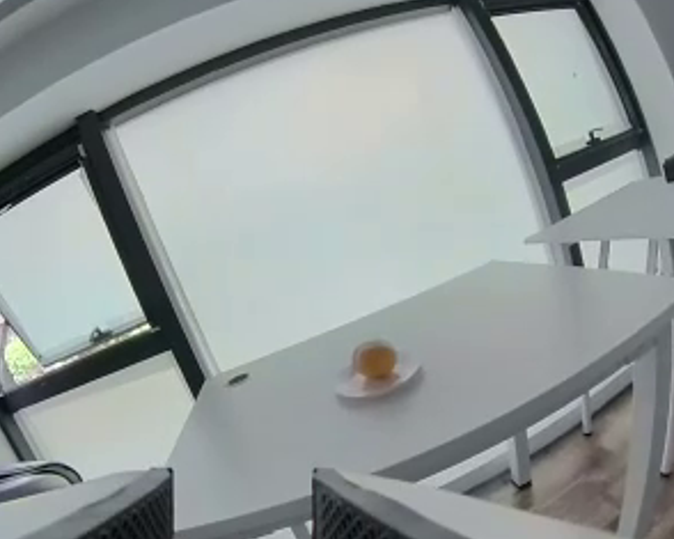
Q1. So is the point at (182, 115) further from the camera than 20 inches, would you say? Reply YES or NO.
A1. YES

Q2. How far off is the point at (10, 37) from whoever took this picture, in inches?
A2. From the viewpoint of this photo, the point at (10, 37) is 25.8 inches away.

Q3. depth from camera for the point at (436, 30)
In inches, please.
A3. The depth of the point at (436, 30) is 53.9 inches.

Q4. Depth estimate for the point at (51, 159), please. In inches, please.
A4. Measured from the camera, the point at (51, 159) is 37.7 inches away.

